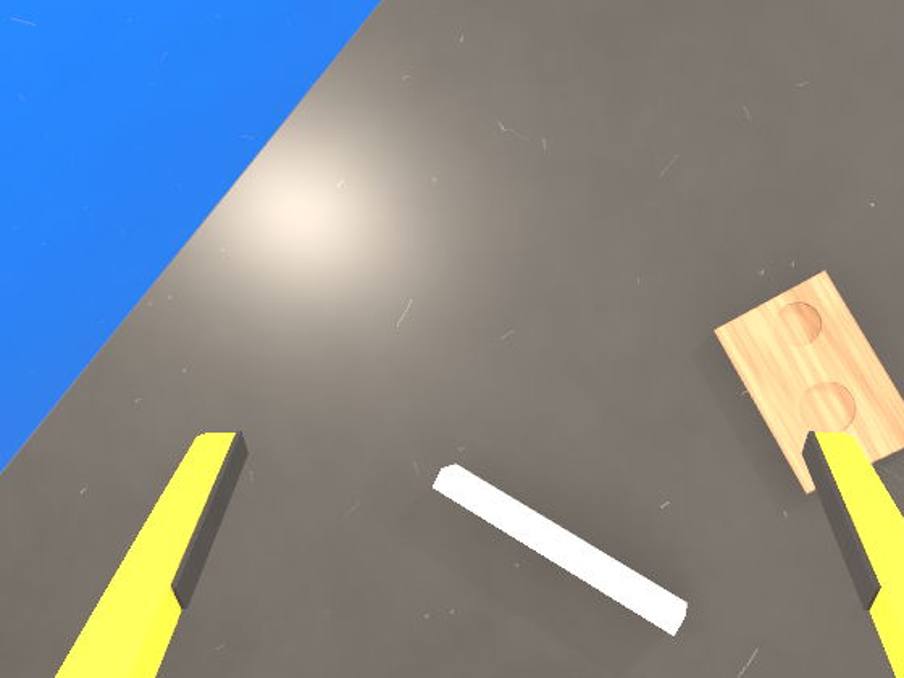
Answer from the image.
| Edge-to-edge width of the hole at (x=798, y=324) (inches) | 0.7 |
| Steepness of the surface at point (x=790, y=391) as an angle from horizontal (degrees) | 0 |
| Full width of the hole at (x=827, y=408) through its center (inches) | 0.9 |
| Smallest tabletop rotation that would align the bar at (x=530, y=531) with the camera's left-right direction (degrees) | 29 |
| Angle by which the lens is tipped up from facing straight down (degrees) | 20 |
